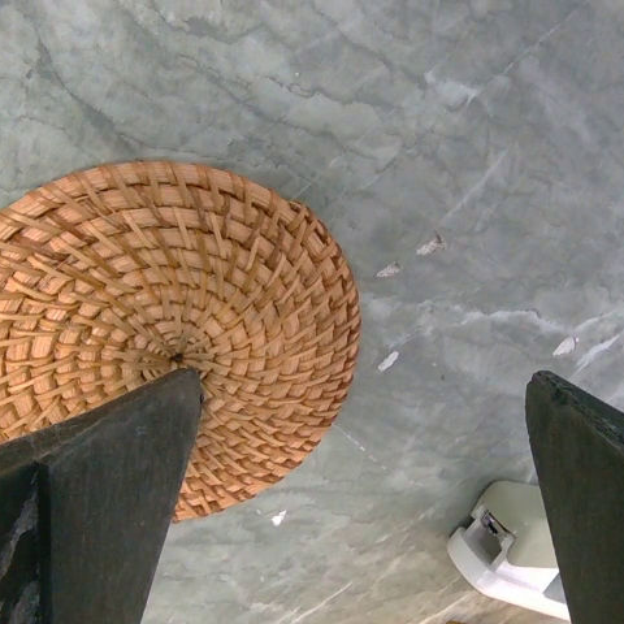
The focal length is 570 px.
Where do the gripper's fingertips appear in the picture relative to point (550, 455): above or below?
Above
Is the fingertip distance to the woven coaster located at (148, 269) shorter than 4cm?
No
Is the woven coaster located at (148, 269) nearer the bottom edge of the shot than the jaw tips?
No
